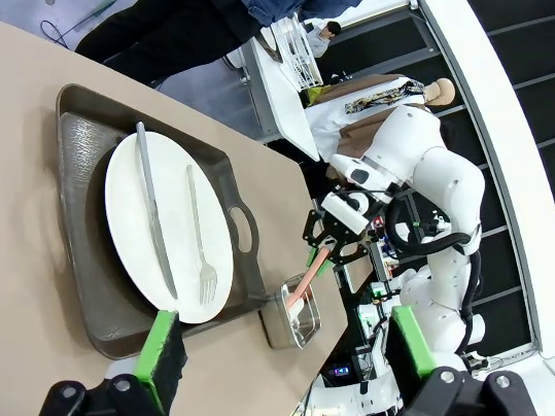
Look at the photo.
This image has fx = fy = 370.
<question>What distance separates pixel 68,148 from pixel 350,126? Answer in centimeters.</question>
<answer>189.7</answer>
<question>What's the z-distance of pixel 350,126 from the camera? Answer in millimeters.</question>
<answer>2088</answer>
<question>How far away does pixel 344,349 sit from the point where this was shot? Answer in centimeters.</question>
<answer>228.7</answer>
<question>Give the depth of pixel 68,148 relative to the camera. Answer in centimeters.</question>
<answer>34.9</answer>
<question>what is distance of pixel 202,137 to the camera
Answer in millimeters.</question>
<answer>660</answer>
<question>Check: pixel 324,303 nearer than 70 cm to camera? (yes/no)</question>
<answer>no</answer>
